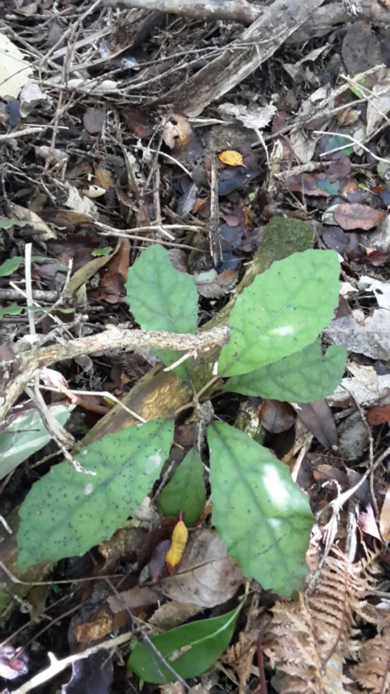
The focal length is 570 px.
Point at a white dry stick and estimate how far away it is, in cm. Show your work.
Position in the image: (29, 286)
Edge pixels: (26, 243), (31, 336)
Apparent size = √((31 − 26)² + (336 − 243)²) = 93 px
Actual size ≈ 5.4 cm
Distance from the camera = focal length × actual size ÷ apparent size = 570 × 5.4 ÷ 93 = 33.1 cm
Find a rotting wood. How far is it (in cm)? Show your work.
Position in the image: (168, 384)
Edge pixels: (87, 444), (305, 223)
Apparent size = √((305 − 87)² + (444 − 223)²) = 310 px
Actual size ≈ 17.9 cm
Distance from the camera = focal length × actual size ÷ apparent size = 570 × 17.9 ÷ 310 = 32.9 cm
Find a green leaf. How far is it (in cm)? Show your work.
Position in the image: (259, 509)
Edge pixels: (220, 422), (292, 593)
Apparent size = √((292 − 220)² + (593 − 422)²) = 186 px
Actual size ≈ 8.9 cm
Distance from the camera = focal length × actual size ÷ apparent size = 570 × 8.9 ÷ 186 = 27.3 cm
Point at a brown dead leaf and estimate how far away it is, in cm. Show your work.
Position in the image: (203, 572)
Edge pixels: (184, 601), (223, 542)
Apparent size = √((223 − 184)² + (601 − 542)²) = 71 px
Actual size ≈ 3.6 cm
Distance from the camera = focal length × actual size ÷ apparent size = 570 × 3.6 ÷ 71 = 28.9 cm
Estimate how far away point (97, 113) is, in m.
0.439
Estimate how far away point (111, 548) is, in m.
0.298
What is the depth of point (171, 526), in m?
0.298
